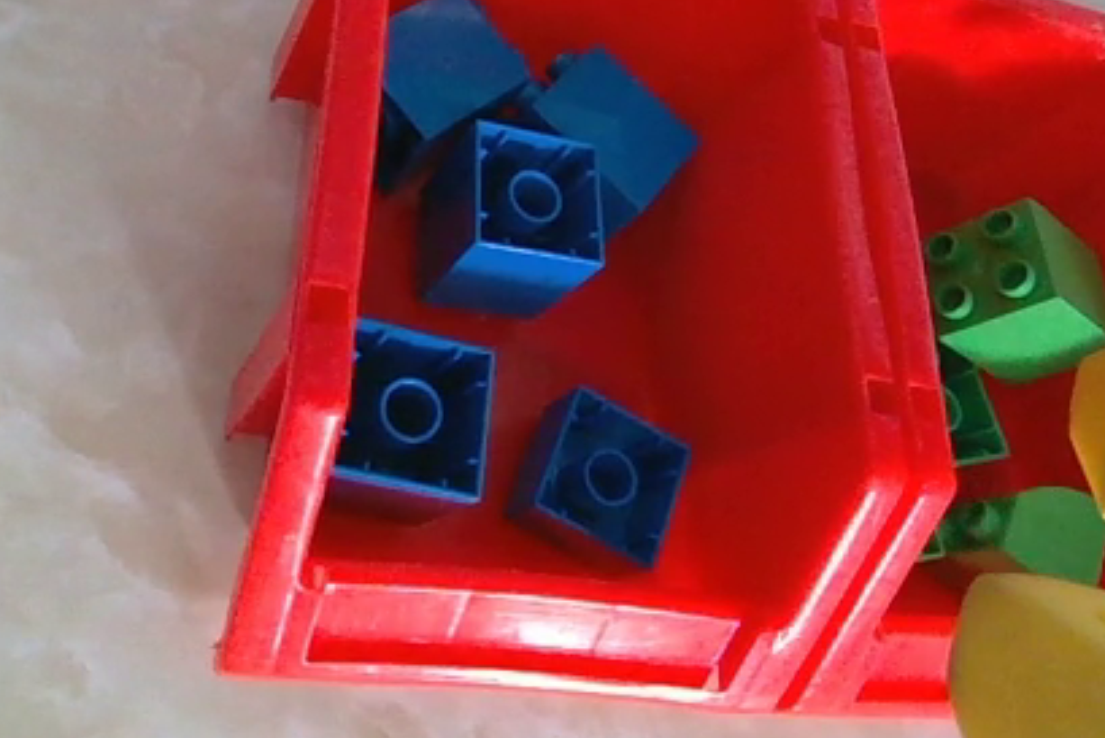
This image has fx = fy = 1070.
Centring the green lego at 1017,282 horizontally in the photo means moving it to the left.
To place the blue lego at 598,482 at the long translucent red plastic tray at 874,90, the robot would have to move it horizontally to the right in the image.
In image terms, the vertical direction the long translucent red plastic tray at 874,90 must move to reach the green lego at 1017,282 is down.
Vertical direction of the long translucent red plastic tray at 874,90 from the blue lego at 598,482 in the frame: up
